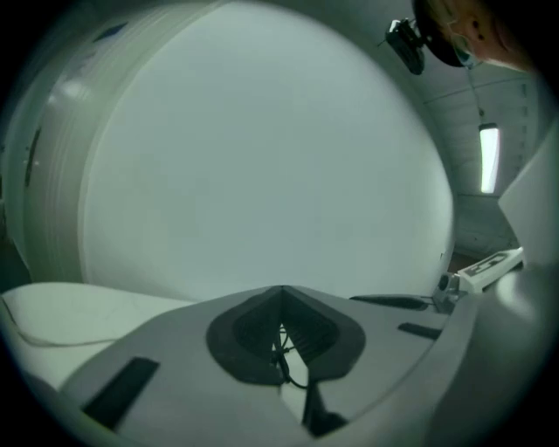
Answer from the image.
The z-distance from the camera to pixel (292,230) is 34.4cm.
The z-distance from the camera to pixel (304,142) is 31.4cm.
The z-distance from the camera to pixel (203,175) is 26.2cm.
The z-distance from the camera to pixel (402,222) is 51.1cm.
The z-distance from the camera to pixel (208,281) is 30.2cm.
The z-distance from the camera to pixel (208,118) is 23.9cm.
